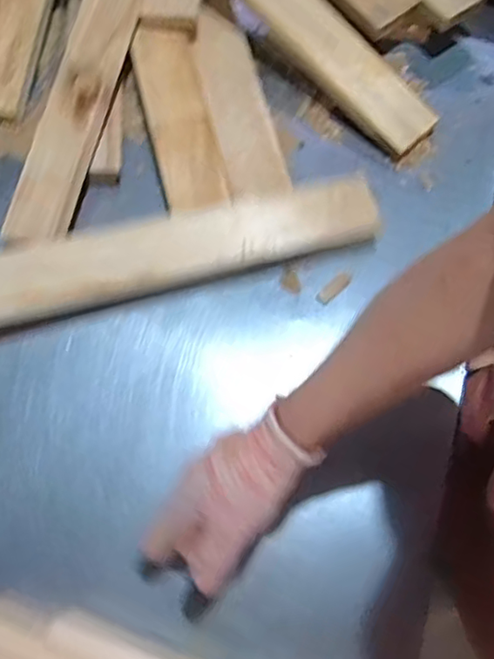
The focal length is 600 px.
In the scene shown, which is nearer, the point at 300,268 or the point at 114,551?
the point at 114,551

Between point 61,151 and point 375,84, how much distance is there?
1.219 feet

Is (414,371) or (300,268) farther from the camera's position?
(300,268)

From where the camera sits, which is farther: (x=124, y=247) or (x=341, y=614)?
(x=124, y=247)

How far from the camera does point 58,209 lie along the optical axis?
648 millimetres

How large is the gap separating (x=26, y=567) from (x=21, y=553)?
0.015m

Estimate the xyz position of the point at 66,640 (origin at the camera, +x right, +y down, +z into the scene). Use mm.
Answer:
(-141, 246, 478)

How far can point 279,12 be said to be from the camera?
0.731m

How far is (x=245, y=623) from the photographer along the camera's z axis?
54.8cm

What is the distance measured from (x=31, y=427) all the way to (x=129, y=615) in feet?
0.680

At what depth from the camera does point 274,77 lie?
2.537 ft

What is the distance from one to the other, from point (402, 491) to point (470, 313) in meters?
0.301

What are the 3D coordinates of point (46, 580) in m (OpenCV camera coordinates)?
(-0.182, 0.232, 0.558)

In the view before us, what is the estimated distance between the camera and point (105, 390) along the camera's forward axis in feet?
2.040

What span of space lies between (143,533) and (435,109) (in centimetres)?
59.4

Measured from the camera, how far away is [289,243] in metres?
0.646

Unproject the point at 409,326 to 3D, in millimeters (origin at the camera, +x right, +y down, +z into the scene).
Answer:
(107, -1, 389)

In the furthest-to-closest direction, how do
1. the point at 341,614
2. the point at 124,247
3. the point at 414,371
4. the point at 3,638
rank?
the point at 124,247 > the point at 341,614 > the point at 3,638 > the point at 414,371

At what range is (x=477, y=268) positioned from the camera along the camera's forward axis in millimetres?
363

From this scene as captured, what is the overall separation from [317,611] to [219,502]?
19.9 centimetres

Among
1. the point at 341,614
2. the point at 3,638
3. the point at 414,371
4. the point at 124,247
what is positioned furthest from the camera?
the point at 124,247

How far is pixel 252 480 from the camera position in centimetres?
43.2

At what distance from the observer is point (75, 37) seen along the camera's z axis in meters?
0.728
